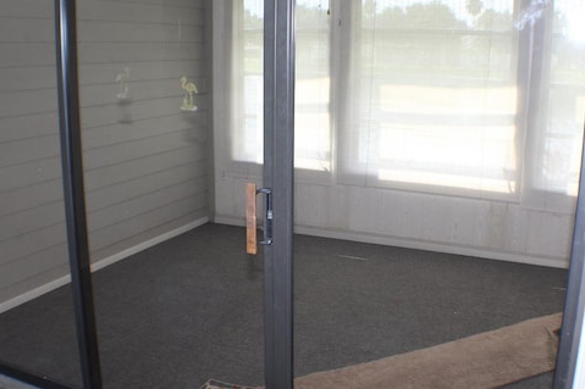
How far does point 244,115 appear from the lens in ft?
6.73

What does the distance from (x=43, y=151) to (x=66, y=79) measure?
23.3 inches

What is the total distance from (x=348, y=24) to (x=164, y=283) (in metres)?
1.90

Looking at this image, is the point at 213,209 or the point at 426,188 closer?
the point at 213,209

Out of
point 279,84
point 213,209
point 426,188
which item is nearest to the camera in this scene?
point 279,84

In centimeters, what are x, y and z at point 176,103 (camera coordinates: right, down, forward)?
(-47, -37, 234)

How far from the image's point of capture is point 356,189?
3.07m

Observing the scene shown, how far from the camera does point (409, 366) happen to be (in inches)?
104

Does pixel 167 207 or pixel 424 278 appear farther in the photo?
pixel 424 278

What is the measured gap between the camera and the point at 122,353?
2.53 m

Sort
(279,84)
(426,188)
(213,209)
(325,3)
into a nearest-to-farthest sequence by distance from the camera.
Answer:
(279,84), (213,209), (325,3), (426,188)

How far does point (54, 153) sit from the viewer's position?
2.60m

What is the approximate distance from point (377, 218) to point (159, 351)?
1.33 meters

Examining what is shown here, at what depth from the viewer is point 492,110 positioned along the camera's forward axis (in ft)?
11.8

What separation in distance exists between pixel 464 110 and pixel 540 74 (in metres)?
0.50

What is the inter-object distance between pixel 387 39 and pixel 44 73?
2.14 metres

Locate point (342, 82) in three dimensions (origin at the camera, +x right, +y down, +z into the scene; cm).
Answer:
(30, -68, 348)

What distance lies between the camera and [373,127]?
12.0 ft

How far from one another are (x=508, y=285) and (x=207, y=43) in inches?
74.7

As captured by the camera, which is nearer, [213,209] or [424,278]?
[213,209]

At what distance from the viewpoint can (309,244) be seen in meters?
2.60

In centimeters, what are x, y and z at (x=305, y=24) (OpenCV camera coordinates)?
(6, -69, 233)

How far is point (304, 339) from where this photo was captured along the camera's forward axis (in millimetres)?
2541
